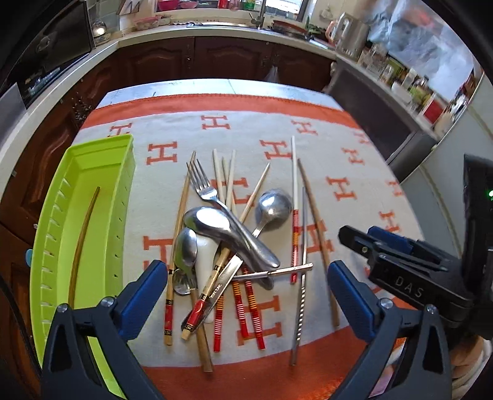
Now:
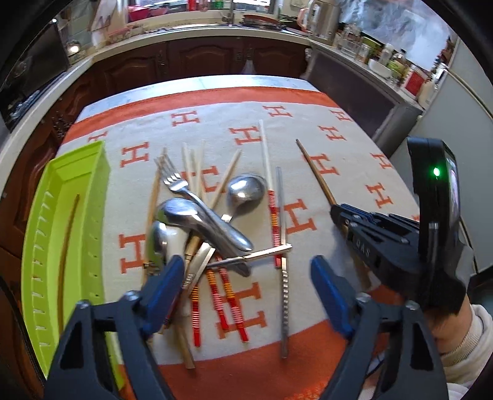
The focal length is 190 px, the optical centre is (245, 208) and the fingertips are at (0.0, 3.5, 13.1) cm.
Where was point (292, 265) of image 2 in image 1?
[310, 282]
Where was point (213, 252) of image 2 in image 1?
[240, 264]
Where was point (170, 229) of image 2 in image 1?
[200, 238]
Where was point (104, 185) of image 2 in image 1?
[129, 182]
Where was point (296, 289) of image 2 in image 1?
[311, 304]
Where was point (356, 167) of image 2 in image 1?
[372, 193]
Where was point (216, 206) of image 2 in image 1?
[245, 219]
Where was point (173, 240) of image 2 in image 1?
[204, 250]
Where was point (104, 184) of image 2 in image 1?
[129, 181]
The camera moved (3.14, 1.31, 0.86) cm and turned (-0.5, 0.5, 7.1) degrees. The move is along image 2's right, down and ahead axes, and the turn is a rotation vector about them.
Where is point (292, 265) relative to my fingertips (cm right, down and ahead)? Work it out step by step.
In image 1: (310, 282)
Lens distortion: too large to triangulate
Depth ≈ 18.5 cm
Right of the camera ≈ 4.9 cm
Down from the camera ≈ 5.8 cm
Offset = (right, down, depth) − fingertips = (4.9, 5.8, 18.5) − (0.0, 3.5, 13.1) = (4.9, 2.3, 5.4) cm
Between the fingers? no
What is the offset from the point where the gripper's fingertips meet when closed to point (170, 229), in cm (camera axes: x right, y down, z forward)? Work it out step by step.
In image 1: (200, 238)
Lens distortion: too large to triangulate
Depth ≈ 16.9 cm
Right of the camera ≈ -7.1 cm
Down from the camera ≈ 2.0 cm
Offset = (right, down, depth) − fingertips = (-7.1, 2.0, 16.9) − (0.0, 3.5, 13.1) = (-7.1, -1.5, 3.8) cm
Between the fingers? no
